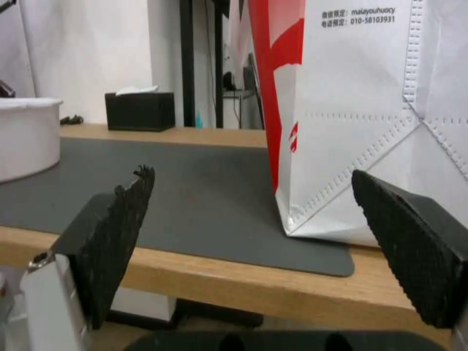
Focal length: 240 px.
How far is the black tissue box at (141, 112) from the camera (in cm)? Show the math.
Physical size ≈ 22.4 cm
Edges: (107, 112), (174, 112)
Size in pixels = 174 - 107 = 67 px
Distance = focal length * physical size / size in pixels = 240 * 22.4 / 67 = 80.2 cm
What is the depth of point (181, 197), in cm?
35.7
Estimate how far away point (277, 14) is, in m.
0.255
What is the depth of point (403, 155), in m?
0.219
